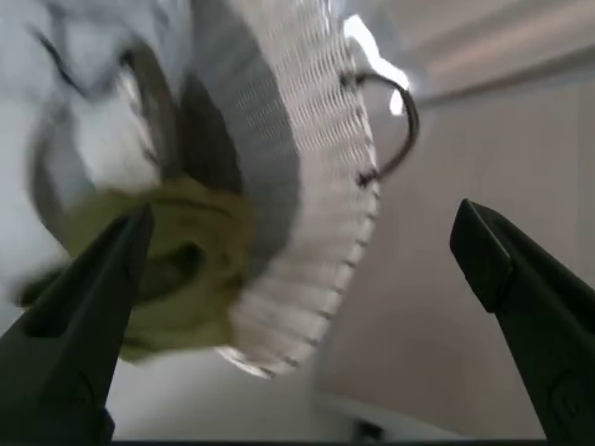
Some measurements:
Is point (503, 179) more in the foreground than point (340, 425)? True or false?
True
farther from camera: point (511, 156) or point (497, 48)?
point (497, 48)
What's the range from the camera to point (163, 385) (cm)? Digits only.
76.4
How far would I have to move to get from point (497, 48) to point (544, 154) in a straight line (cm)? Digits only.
39.9
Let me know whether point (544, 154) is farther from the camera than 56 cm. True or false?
True
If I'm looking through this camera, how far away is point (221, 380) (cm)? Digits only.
84.9
